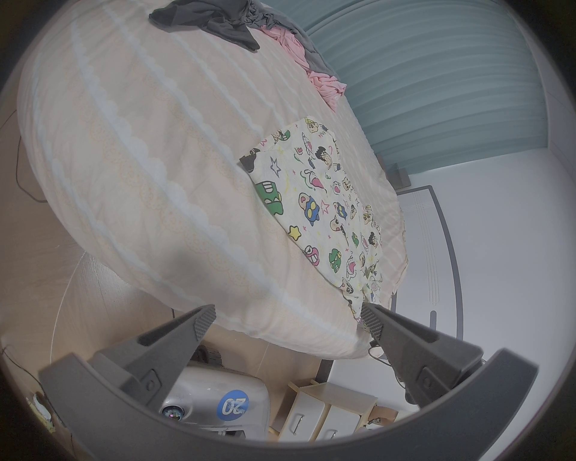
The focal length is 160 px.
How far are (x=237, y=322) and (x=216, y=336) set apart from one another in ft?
1.539

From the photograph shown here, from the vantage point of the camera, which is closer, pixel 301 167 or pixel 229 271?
pixel 229 271

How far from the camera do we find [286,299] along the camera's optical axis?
201mm

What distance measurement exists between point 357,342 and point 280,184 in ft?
1.538

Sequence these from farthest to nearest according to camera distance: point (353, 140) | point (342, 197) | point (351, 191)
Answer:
point (353, 140) → point (351, 191) → point (342, 197)

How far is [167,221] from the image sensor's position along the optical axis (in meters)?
0.113

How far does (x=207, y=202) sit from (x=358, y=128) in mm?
1165

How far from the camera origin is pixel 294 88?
0.320 m

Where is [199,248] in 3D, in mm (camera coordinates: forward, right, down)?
(133, -81, 17)

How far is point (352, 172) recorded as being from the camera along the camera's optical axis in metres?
0.515

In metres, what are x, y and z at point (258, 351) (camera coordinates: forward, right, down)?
(0.600, -0.134, 0.564)

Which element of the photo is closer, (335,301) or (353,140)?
(335,301)

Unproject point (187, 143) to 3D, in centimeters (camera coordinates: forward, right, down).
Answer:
(12.7, -10.0, -8.7)

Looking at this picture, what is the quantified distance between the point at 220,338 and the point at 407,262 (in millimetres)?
1013

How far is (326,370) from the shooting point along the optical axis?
0.836 m

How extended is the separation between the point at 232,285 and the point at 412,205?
1.623 m

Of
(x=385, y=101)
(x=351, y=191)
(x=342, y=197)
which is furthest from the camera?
(x=385, y=101)

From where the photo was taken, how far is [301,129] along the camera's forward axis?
0.287 meters

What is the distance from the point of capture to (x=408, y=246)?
3.298 ft

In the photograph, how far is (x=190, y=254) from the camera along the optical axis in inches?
5.03

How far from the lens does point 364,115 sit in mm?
1169

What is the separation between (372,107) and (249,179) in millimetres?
1618

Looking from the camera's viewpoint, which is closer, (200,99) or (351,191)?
(200,99)
